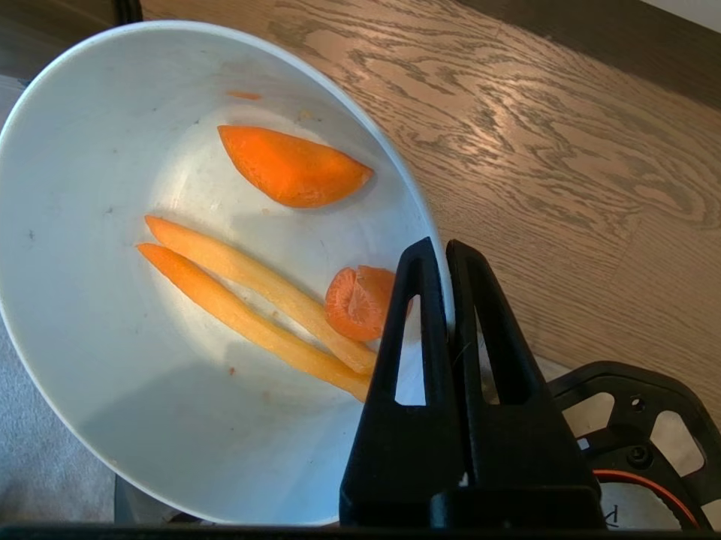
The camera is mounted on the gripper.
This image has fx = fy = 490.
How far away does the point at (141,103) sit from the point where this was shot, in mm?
134 millimetres.
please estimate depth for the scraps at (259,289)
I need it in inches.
6 inches.
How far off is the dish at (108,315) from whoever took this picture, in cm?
16 centimetres.
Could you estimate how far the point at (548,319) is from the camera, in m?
0.74 metres.
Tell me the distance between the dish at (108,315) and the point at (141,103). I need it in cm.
7 centimetres.
